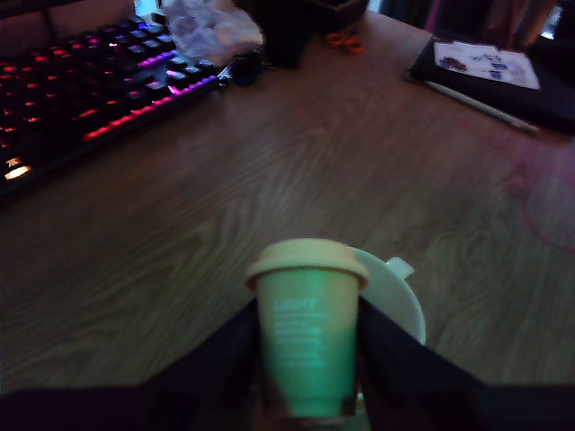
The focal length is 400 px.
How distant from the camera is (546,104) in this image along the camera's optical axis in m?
0.490

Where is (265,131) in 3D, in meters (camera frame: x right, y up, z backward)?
(-0.026, 0.092, -0.422)

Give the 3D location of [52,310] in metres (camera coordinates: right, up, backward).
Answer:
(-0.155, -0.059, -0.265)

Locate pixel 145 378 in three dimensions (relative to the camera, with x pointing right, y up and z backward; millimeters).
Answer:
(-87, -96, -245)

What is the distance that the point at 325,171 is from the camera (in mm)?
392

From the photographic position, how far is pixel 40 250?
294 mm

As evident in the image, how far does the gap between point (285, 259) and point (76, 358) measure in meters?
0.204

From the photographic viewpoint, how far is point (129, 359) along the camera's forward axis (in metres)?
0.251

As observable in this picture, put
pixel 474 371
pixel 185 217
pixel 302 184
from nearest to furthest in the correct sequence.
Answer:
pixel 474 371 → pixel 185 217 → pixel 302 184

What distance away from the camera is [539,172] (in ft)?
1.414

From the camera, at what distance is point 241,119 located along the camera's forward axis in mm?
430

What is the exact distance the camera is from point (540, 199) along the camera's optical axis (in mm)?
402

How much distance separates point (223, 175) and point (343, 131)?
0.148 metres

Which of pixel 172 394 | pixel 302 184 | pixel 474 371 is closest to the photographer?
pixel 172 394

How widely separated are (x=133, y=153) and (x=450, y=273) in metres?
0.295

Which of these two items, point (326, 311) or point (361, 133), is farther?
point (361, 133)

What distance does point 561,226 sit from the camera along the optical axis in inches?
14.93

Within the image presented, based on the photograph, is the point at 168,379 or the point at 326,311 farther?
the point at 326,311

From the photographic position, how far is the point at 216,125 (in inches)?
16.47

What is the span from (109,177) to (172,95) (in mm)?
107

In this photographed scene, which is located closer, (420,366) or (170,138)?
(420,366)

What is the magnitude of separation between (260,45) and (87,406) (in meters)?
0.479

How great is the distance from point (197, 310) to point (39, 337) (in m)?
0.096
